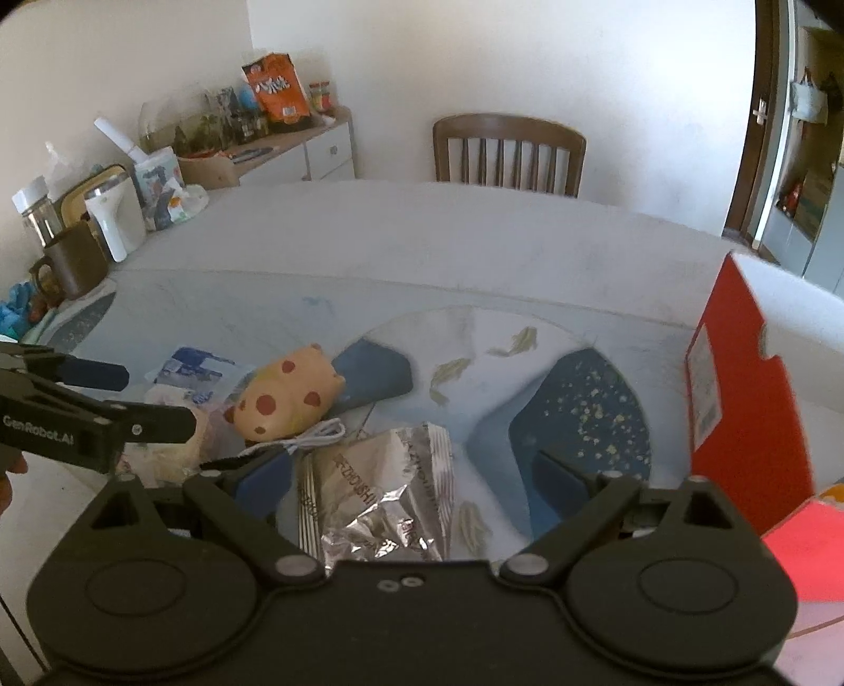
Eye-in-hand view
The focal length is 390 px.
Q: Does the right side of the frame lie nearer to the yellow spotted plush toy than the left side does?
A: No.
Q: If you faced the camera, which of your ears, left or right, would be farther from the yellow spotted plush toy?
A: Left.
